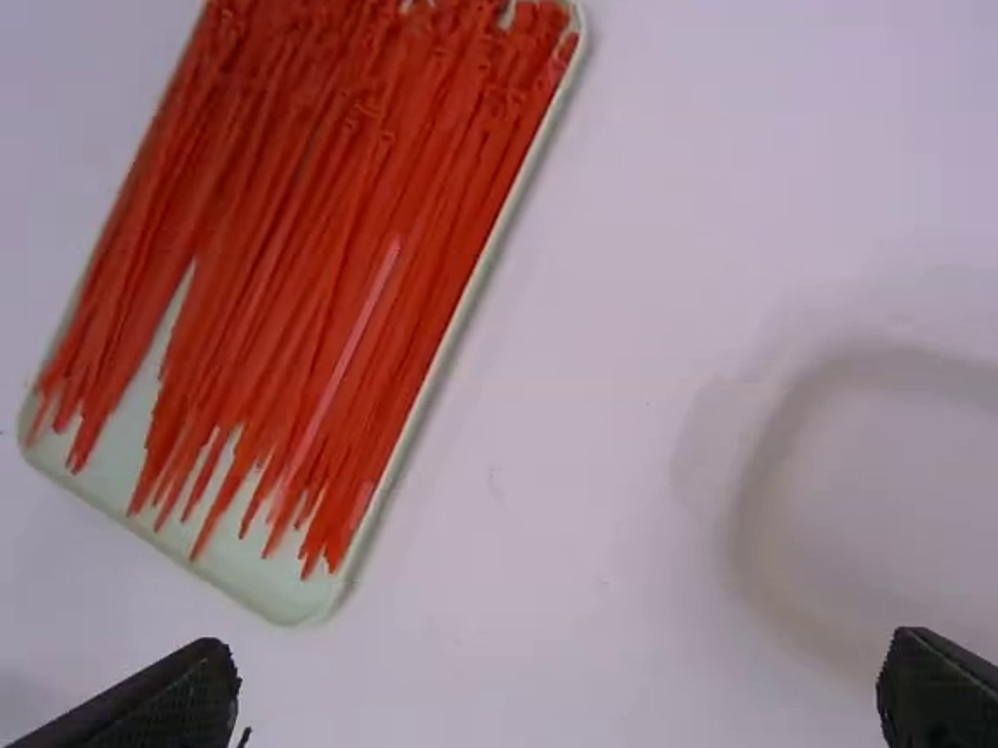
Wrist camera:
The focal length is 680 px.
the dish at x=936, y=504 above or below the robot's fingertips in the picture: above
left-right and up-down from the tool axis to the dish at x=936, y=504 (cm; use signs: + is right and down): (+16, +8)
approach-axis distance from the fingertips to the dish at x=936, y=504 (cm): 17
